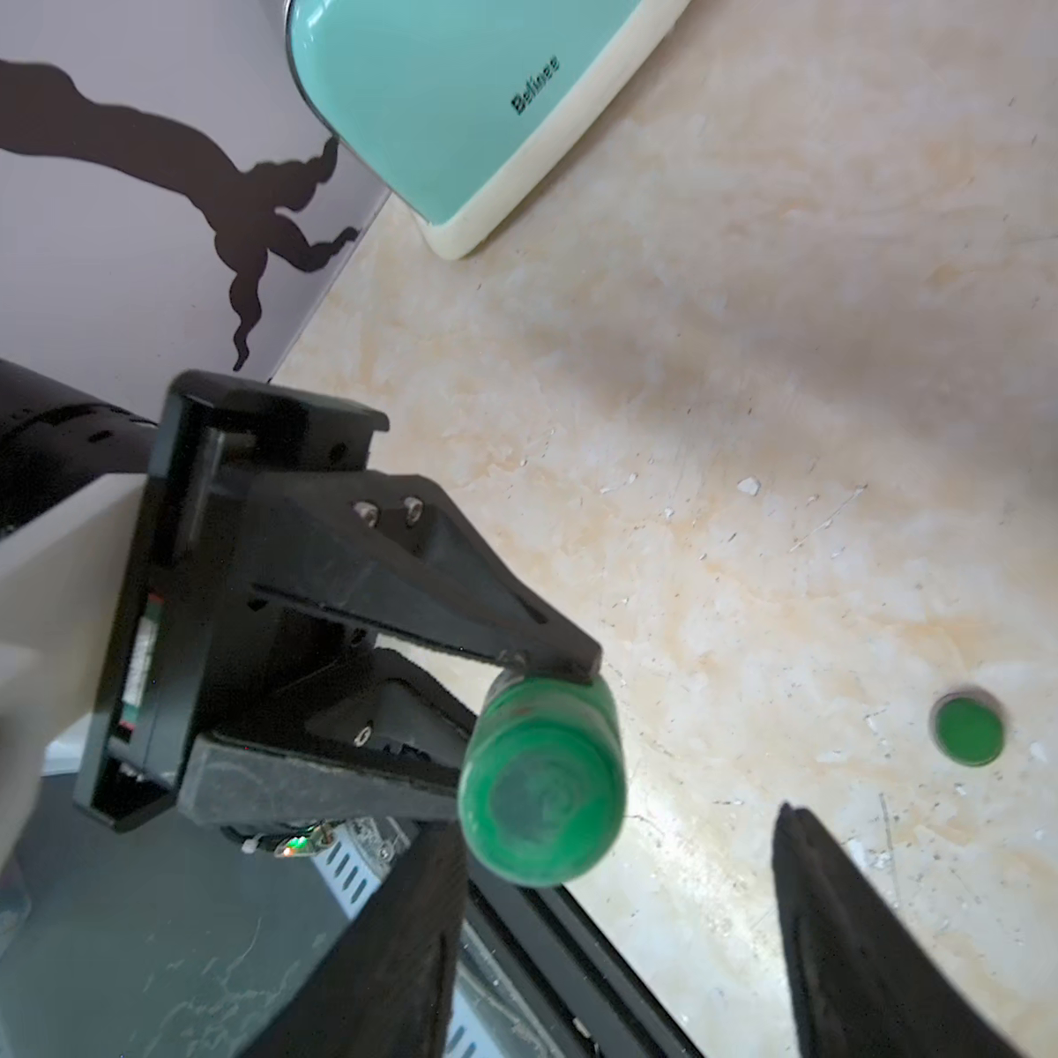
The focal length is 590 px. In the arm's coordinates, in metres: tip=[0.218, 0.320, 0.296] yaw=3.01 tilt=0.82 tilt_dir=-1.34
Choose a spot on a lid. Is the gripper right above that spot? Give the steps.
Lid: pixel (541, 793)
Where the gripper would land: (791, 742)
Offset right in the picture ~ -0.022 m
Offset up in the picture ~ 0.005 m (measured parallel to the ground, though from here the point appears below the landing spot)
Picture right, in the arm's axes = (cos(yaw), sin(yaw)) = (cos(3.01), sin(3.01)) = (-0.991, 0.131)
Picture up, in the arm's axes = (-sin(yaw), cos(yaw)) = (-0.131, -0.991)
Move = offset right * picture right + offset up * picture up = -0.022 * (-0.991, 0.131) + 0.005 * (-0.131, -0.991) = (0.021, -0.008) m
Goal = tip + move = (0.218, 0.320) + (0.021, -0.008) = (0.239, 0.312) m
Length of the move = sqrt(0.021**2 + (-0.008)**2) = 0.022 m
Lined up (within 0.02 m)? 0.022 >= 0.02, so no
